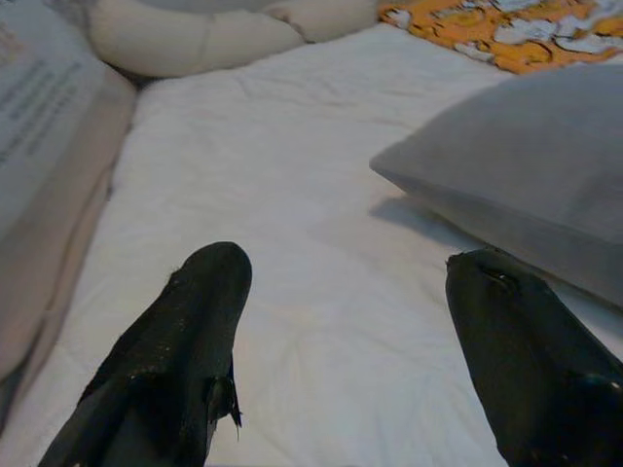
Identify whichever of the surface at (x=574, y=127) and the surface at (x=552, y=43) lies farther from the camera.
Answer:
the surface at (x=552, y=43)
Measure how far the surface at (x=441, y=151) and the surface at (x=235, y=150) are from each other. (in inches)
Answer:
15.5 inches
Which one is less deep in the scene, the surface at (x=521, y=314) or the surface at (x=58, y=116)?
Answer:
the surface at (x=521, y=314)
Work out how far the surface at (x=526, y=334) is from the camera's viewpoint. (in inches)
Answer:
2.7 inches
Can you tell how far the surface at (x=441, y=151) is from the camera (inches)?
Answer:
14.9 inches
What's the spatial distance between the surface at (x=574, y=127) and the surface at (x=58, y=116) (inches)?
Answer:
27.6 inches
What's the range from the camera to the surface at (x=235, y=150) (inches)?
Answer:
26.6 inches
